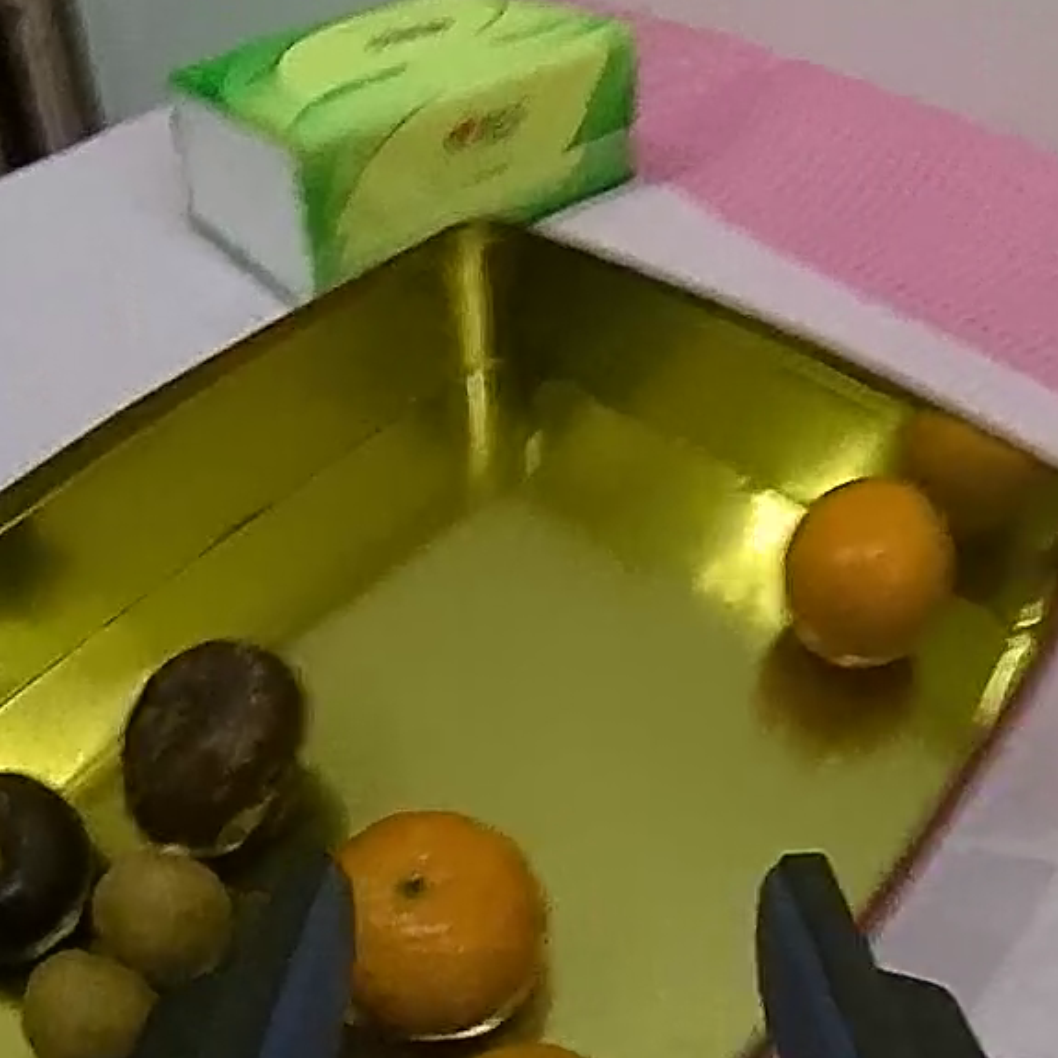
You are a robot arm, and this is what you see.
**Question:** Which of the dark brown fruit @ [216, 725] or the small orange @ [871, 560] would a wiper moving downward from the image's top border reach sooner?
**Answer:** the small orange

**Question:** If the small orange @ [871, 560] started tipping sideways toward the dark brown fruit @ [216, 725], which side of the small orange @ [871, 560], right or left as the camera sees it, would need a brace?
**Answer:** left

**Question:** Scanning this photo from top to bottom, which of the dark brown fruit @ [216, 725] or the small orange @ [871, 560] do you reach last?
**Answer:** the dark brown fruit

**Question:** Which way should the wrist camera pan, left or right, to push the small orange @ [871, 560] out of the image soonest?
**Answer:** left

